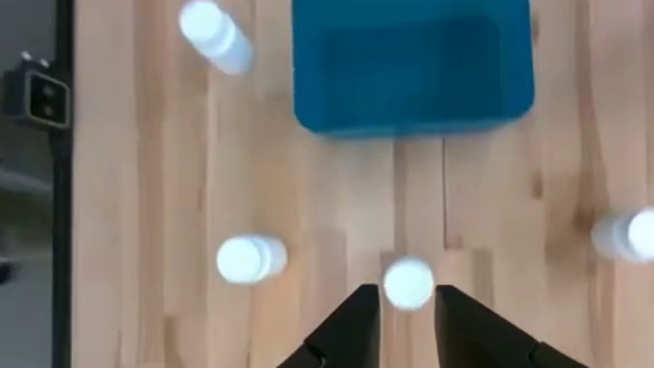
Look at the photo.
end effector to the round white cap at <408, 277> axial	215 mm.
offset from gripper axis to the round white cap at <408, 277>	Right: 16 mm; down: 96 mm.
